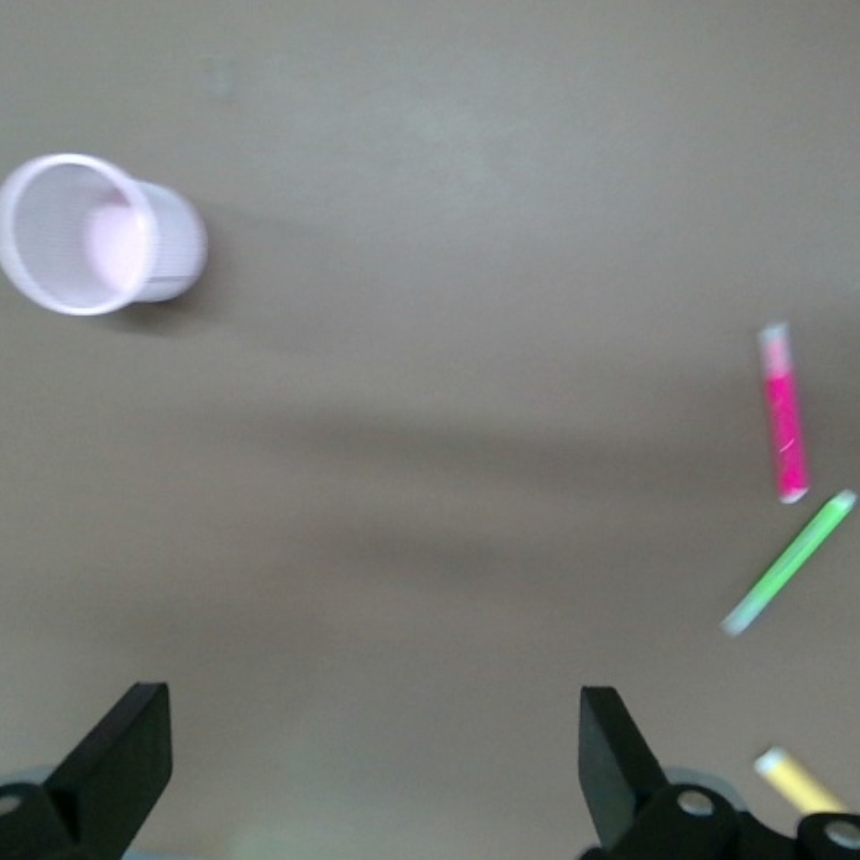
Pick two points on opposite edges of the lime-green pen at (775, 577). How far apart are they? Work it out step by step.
Actual size ~ 14.4 cm
Opposite edges: (726, 633), (852, 491)
Apparent size = sqrt((852 - 726)**2 + (633 - 491)**2) = 190 px
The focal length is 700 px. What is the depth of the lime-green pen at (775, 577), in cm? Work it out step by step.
Depth = focal length * actual size / apparent size = 700 * 14.4 / 190 = 53.1 cm
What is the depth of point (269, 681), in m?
0.57
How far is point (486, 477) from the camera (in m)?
0.53
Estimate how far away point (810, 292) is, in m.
0.49
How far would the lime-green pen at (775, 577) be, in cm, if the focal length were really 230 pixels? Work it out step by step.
Depth = focal length * actual size / apparent size = 230 * 14.4 / 190 = 17.4 cm
